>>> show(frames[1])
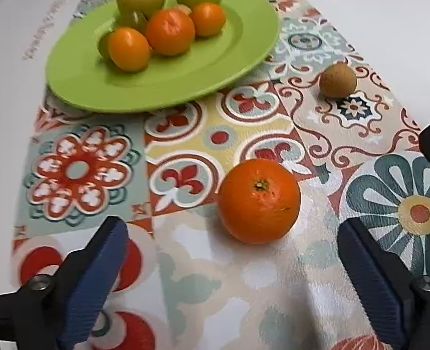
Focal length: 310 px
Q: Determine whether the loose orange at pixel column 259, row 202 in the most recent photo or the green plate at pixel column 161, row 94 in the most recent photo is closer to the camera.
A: loose orange
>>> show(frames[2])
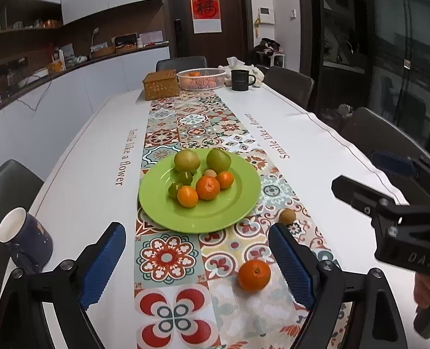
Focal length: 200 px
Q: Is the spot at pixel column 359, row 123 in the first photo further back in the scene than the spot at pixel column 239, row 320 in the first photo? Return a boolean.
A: True
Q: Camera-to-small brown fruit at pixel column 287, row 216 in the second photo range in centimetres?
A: 29.0
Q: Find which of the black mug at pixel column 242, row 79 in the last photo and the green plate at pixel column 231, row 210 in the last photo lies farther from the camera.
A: black mug
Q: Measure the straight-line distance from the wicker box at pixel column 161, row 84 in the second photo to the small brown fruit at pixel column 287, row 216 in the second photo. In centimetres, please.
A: 77.8
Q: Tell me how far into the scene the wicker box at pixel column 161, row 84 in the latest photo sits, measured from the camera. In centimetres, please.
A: 80.3
